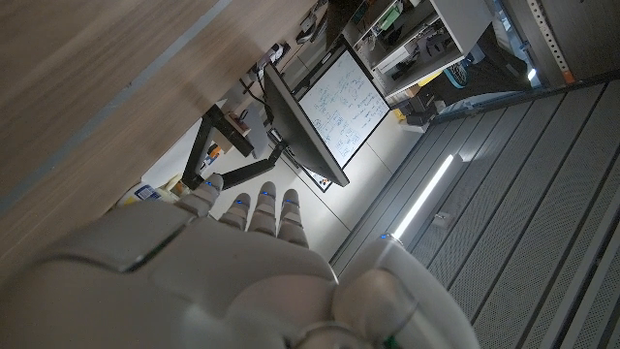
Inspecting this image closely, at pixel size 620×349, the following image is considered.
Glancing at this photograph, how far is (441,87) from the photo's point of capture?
2336mm

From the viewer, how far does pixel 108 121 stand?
24.3 centimetres

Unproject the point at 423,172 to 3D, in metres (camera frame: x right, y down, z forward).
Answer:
(1.340, -0.081, 2.438)

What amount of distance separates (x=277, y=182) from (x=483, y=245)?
180.6cm

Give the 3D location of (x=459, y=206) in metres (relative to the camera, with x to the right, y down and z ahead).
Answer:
(1.302, 0.213, 1.818)

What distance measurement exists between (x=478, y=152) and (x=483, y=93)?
551 millimetres

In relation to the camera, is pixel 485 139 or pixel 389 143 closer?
pixel 485 139

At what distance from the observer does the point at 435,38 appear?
6.206 feet

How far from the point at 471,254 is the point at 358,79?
6.170 ft

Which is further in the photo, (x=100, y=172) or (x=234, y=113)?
(x=234, y=113)

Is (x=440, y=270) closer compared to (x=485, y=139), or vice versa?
(x=440, y=270)

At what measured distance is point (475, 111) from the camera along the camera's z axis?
8.106ft

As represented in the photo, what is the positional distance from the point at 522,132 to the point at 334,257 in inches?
81.54

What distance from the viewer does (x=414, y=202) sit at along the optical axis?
223.4cm

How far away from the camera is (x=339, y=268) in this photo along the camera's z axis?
92.91 inches

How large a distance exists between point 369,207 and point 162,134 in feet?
8.436

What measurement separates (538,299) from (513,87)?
68.66 inches

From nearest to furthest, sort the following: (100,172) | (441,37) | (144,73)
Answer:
(144,73) → (100,172) → (441,37)

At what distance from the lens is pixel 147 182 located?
0.743m

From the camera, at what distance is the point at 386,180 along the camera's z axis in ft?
9.092

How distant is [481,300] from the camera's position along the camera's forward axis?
4.220 ft

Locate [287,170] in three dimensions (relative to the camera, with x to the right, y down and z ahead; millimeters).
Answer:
(-205, -98, 2364)

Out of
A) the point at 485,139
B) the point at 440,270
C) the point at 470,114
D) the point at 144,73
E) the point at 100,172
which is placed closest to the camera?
the point at 144,73
